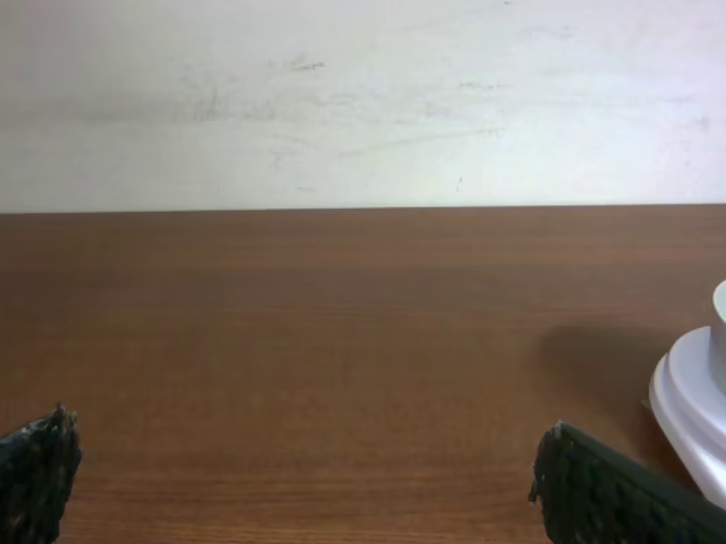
How much farther the surface at [212, 46] is than the surface at [475, 428] from the camera: 20.5 centimetres.
Of the surface at [288, 139] and the surface at [412, 289], nearest the camera position is the surface at [412, 289].
Relative to the camera, the surface at [351, 233] sits at a depth of 56.3 centimetres.
The straight-line distance between the surface at [475, 428] and the surface at [351, 233] is 29.5 centimetres.
The surface at [628, 70] lies at a distance from the surface at [670, 182] of about 15.4 centimetres.
The surface at [670, 182] sits 62.8 centimetres from the camera.
The 3D distance between the surface at [212, 46] and the surface at [288, 139] comes to 13.0 centimetres.
By my estimate, the surface at [628, 70] is 56.1 centimetres from the camera.
